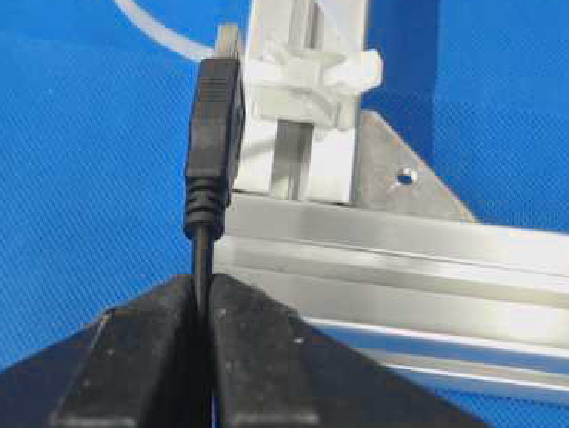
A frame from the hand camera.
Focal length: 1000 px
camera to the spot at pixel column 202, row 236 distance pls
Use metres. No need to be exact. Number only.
0.16
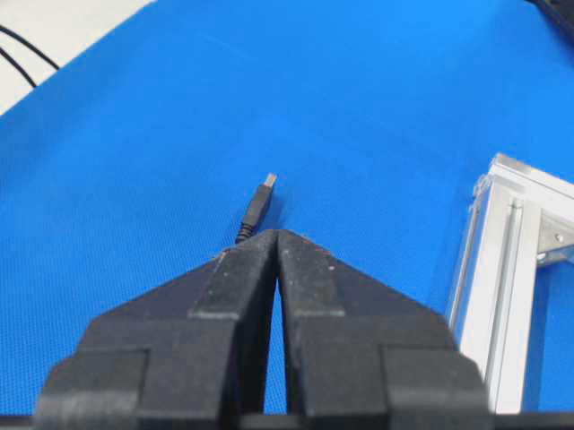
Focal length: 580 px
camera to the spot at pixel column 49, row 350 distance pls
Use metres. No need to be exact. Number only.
0.23
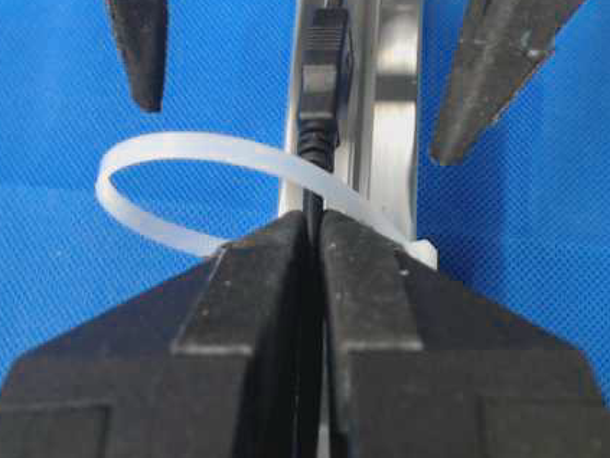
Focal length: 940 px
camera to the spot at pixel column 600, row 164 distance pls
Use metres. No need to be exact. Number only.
0.23
